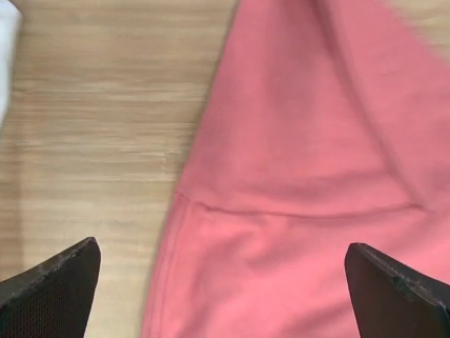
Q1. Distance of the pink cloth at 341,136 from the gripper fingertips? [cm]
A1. The gap is 12.1 cm.

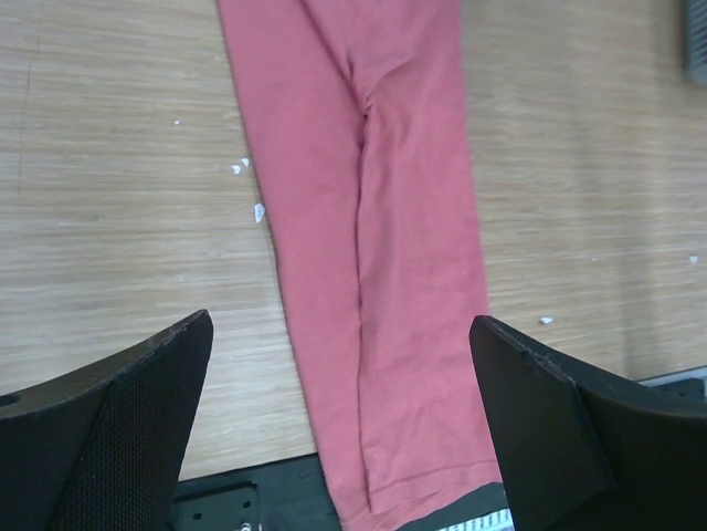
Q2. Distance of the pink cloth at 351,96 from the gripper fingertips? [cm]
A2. The gap is 31.6 cm.

